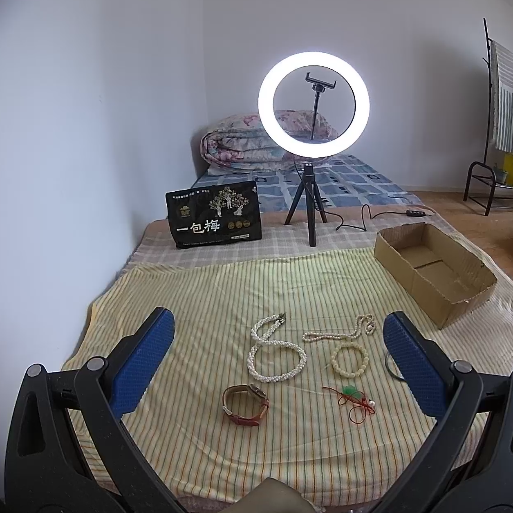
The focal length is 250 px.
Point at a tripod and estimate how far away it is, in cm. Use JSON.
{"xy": [308, 181], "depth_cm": 62.3}
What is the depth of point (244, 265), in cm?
55.6
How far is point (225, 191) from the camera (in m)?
0.612
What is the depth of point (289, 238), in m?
0.655
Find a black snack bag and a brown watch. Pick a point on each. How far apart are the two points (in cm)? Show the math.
Black snack bag: pixel (219, 213), depth: about 62.2 cm
Brown watch: pixel (247, 388), depth: about 28.8 cm
Gap in the image plane: about 28.2 cm
Depth gap = 62.2 - 28.8 = 33.4 cm
Total distance = sqrt(gap in the image plane^2 + depth gap^2) = sqrt(28.2^2 + 33.4^2) = 43.7 cm
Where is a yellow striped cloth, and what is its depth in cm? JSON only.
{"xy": [306, 443], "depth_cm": 22.5}
